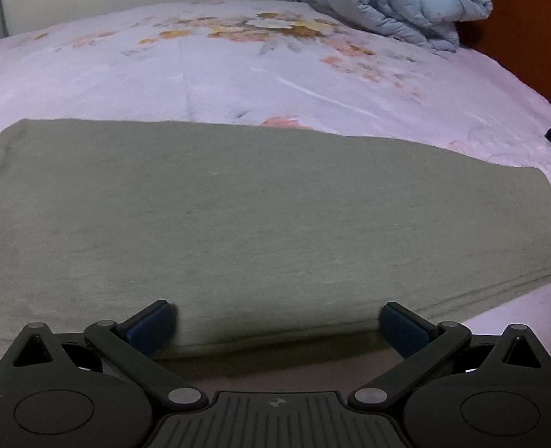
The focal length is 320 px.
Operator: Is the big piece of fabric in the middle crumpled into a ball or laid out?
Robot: Laid out fairly flat
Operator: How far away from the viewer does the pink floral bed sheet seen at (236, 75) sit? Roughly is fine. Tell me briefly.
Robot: Around 15 inches.
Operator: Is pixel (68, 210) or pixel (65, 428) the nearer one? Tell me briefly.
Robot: pixel (65, 428)
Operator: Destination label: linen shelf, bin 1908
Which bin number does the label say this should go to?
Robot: Bin 1908
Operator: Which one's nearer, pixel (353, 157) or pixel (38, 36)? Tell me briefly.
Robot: Pixel (353, 157).
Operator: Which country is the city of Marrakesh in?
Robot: Marrakesh is in Morocco.
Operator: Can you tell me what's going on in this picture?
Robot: A piece of grey-green fabric lies on a pale pink floral sheet, with black gripper fingers in front of it and some blue-grey fabric in the background.
